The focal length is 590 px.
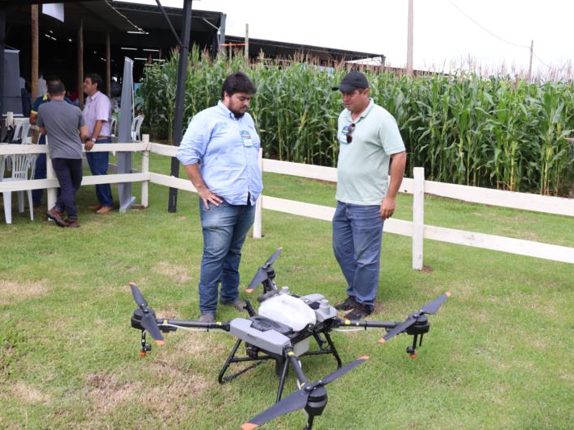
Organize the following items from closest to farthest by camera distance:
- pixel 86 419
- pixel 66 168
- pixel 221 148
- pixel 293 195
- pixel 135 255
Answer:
pixel 86 419
pixel 221 148
pixel 135 255
pixel 66 168
pixel 293 195

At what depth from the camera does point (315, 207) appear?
21.5 feet

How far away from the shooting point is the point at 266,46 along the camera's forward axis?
2712 centimetres

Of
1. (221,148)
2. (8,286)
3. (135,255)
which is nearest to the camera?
(221,148)

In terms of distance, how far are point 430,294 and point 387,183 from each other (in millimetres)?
1188

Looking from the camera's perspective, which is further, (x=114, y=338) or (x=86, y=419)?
(x=114, y=338)

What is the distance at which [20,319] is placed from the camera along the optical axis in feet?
14.3

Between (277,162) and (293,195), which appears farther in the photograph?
(293,195)

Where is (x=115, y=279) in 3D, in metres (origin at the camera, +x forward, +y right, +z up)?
(5.36, -1.56, -0.59)

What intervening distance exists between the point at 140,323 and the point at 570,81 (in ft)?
34.4

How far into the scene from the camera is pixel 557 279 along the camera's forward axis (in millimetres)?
5714

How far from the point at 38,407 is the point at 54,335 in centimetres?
96

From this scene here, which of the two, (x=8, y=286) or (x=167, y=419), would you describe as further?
(x=8, y=286)

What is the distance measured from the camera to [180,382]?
352cm

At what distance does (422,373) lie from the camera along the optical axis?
367cm

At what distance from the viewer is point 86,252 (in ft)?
20.4

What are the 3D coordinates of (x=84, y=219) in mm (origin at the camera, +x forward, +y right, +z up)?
(7719, -2647, -63)

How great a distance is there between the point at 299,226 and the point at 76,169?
291cm

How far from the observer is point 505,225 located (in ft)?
27.4

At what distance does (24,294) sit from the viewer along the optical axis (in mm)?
4876

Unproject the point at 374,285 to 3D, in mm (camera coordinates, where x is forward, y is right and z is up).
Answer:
(4585, 684, -550)

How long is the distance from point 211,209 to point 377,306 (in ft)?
5.49

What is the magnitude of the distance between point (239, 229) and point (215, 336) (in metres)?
0.80
